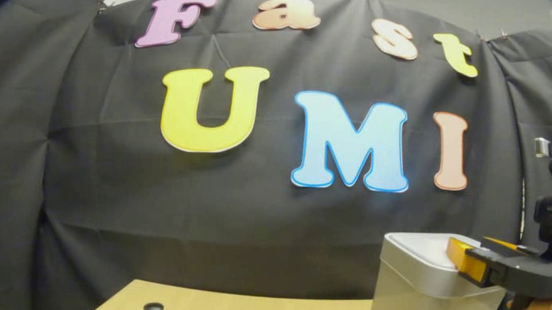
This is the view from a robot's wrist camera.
Question: farther from camera: the surface at <444, 265> than the surface at <73, 266>?
Answer: no

Question: farther from camera: the surface at <476, 261> than the surface at <101, 186>?
Answer: no

Question: Depth to the surface at <307, 179>, please. Reply in plain English.
Answer: In this image, the depth of the surface at <307, 179> is roughly 78.3 cm.

Question: Camera distance of the surface at <219, 33>? Reply in plain English.
Answer: The surface at <219, 33> is at a depth of 84.8 cm.

Question: Checking: how far is the surface at <259, 148> from my camera right now? Reply in plain English.
Answer: The surface at <259, 148> sits 78.9 cm from the camera.

Question: how far apart the surface at <101, 186> and the surface at <307, 179>
Reply in plain English.
Answer: The straight-line distance between the surface at <101, 186> and the surface at <307, 179> is 69.5 cm.

